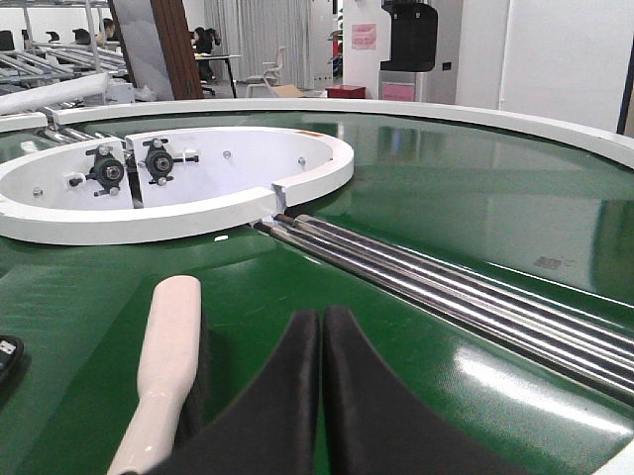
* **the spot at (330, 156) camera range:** 93 centimetres.
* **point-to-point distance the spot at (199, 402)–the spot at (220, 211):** 33 centimetres.
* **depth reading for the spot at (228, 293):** 50 centimetres.
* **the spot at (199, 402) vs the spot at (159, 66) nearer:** The spot at (199, 402).
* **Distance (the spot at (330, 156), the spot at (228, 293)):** 48 centimetres.
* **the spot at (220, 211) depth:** 64 centimetres.
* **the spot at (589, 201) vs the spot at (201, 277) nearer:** The spot at (201, 277).
